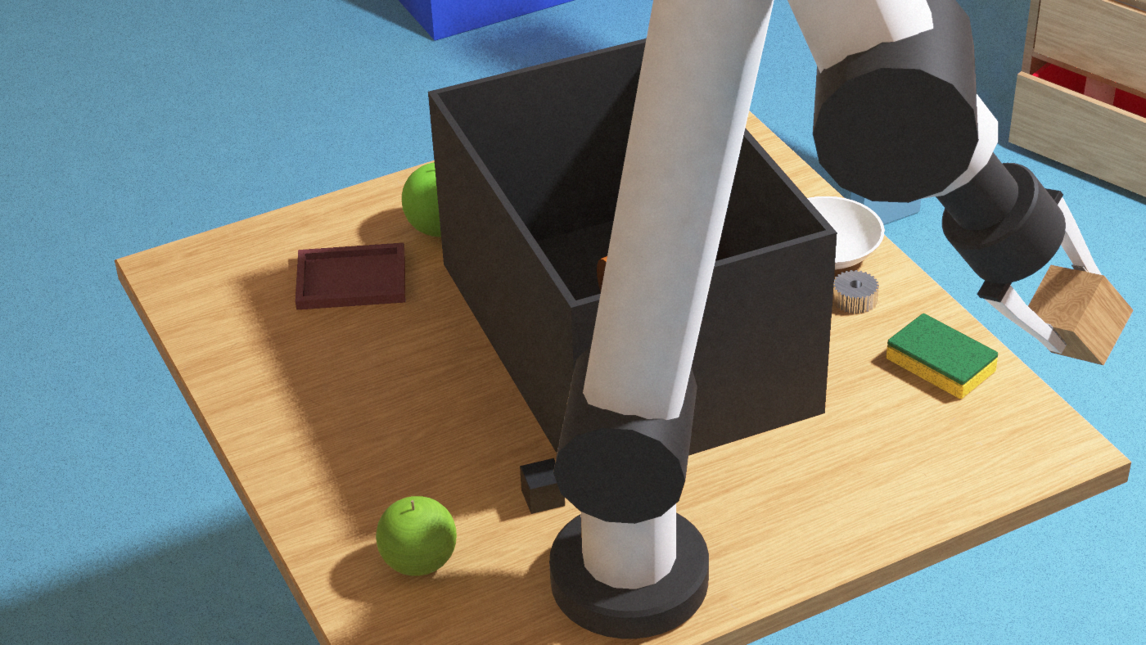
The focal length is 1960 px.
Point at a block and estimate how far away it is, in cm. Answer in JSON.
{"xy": [1081, 312], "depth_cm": 146.1}
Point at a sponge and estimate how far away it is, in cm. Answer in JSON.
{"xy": [941, 355], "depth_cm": 193.5}
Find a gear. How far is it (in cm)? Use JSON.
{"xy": [855, 291], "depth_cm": 202.4}
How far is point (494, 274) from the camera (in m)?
1.923
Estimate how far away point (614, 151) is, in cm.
210.5
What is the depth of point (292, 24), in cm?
400.9
